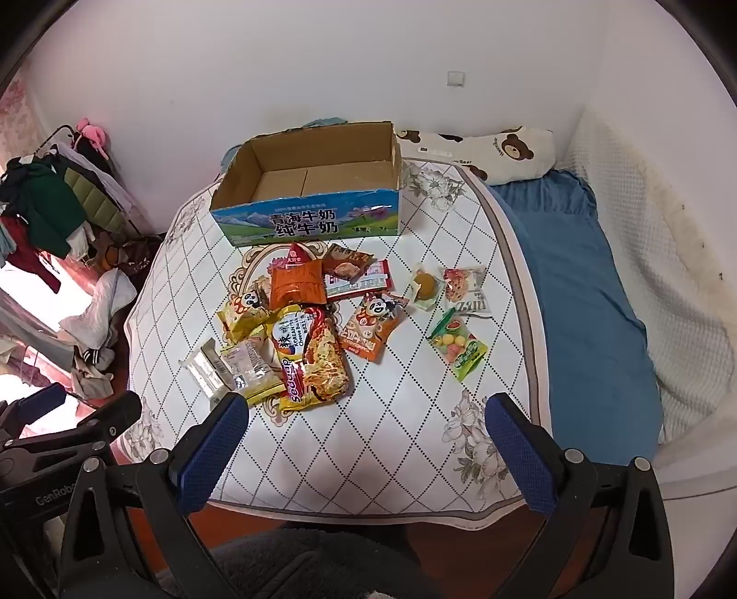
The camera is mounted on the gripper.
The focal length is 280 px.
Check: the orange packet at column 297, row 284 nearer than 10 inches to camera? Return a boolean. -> false
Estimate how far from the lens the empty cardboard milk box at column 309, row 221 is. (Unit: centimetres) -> 46 centimetres
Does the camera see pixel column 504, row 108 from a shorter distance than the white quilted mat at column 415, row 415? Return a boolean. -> false
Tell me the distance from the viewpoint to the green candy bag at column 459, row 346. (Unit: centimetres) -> 42 centimetres
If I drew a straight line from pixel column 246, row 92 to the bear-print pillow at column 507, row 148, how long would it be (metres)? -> 1.26 metres
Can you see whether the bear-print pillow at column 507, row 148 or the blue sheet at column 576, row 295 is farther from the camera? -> the bear-print pillow
